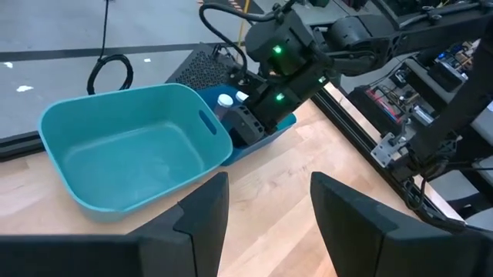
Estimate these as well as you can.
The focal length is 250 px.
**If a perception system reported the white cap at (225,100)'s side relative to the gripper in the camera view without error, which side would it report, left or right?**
left

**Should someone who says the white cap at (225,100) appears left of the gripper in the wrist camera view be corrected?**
no

